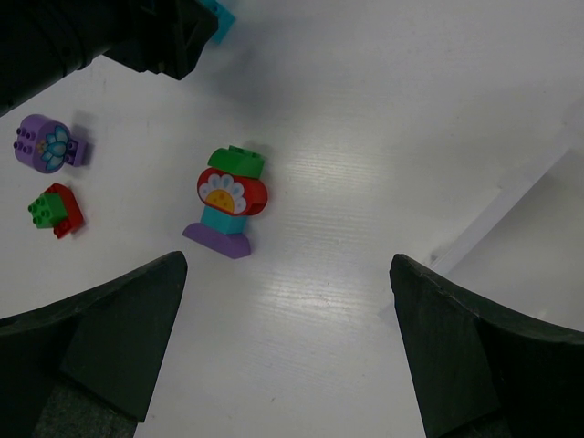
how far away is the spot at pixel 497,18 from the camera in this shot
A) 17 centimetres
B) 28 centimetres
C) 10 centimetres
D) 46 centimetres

B)

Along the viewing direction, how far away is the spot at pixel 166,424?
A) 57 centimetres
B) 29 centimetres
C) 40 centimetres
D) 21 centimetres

C)

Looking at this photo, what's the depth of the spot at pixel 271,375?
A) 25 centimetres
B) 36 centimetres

B)

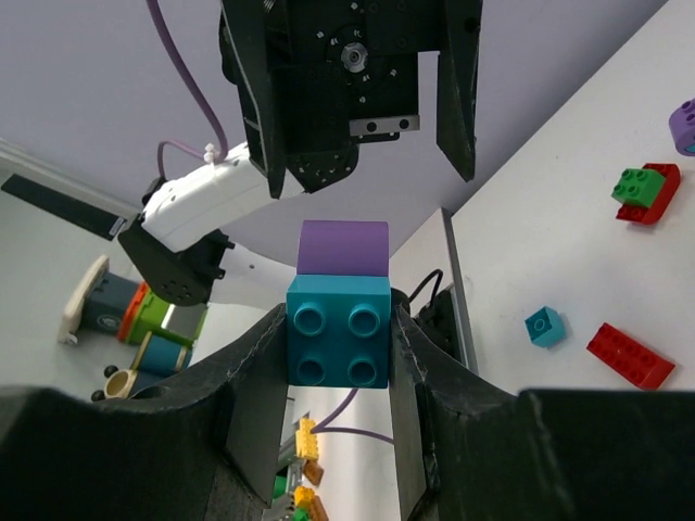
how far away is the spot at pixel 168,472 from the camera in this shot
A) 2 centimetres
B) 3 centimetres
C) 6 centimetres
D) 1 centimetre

C)

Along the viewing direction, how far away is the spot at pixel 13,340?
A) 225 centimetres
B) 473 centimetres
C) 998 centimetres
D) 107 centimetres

A)

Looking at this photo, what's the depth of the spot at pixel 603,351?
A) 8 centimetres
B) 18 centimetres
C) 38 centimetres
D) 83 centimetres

C)

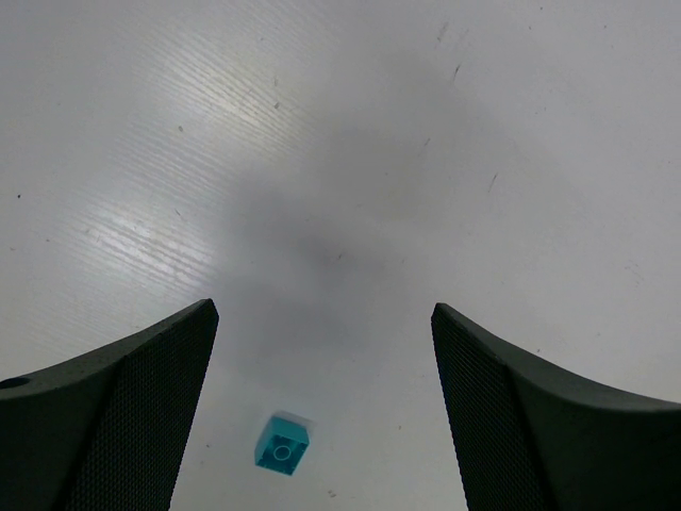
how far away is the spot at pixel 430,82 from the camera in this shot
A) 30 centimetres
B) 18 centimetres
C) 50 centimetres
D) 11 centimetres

A)

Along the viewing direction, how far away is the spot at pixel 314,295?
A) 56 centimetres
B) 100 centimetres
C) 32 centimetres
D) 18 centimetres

C)

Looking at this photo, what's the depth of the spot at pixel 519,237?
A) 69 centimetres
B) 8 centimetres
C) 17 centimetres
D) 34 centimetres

D)

